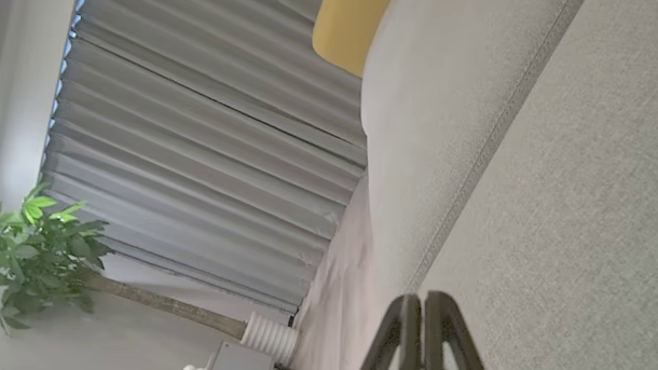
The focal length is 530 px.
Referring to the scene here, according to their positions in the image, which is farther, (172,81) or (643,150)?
(172,81)

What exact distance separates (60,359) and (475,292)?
3.39m

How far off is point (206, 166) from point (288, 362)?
60.25 inches

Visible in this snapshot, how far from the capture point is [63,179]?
4.17 metres

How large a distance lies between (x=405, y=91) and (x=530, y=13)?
1.571 feet

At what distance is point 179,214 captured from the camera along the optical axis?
4.20 metres

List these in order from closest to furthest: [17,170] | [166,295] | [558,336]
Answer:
[558,336], [166,295], [17,170]

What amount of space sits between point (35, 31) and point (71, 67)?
273mm

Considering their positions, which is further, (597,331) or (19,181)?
(19,181)

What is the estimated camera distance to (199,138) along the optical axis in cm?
401.5

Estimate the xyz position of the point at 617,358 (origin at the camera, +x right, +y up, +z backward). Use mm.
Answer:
(110, -66, -183)

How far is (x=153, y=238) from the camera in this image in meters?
4.28

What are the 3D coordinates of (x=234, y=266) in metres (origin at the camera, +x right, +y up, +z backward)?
(-0.736, -0.654, -4.318)

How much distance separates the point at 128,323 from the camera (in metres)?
3.64

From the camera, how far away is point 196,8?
3.75m

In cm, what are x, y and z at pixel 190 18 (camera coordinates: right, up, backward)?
(-86.0, 103.8, -377.2)

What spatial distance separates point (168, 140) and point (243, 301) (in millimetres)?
1338

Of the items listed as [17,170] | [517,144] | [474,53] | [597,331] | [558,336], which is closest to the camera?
[597,331]

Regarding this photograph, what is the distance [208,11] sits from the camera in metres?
3.75

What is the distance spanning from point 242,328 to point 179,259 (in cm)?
93.8

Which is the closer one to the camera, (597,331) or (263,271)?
(597,331)

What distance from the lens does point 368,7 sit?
9.597ft

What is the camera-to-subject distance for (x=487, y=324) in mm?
291
